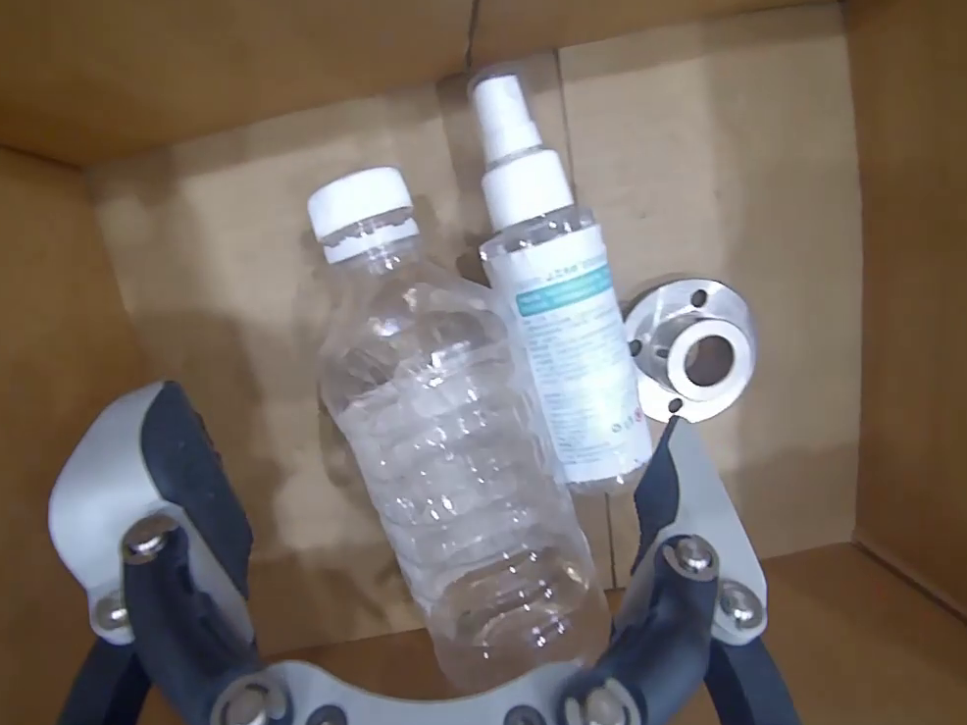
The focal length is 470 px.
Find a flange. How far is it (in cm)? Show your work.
Pixel: (687, 351)
Opposite edges: (679, 280), (708, 419)
Apparent size = √((708 - 679)² + (419 - 280)²) = 142 px
Real size ≈ 5.4 cm
Distance from the camera = focal length · real size / apparent size = 470 · 5.4 / 142 = 17.9 cm
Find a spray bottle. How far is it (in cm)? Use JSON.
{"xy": [565, 318], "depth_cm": 14.8}
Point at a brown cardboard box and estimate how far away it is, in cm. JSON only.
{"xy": [113, 21], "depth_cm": 9.2}
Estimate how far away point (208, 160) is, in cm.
16.7
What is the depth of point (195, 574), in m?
0.081
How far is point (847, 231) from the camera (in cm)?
15.7
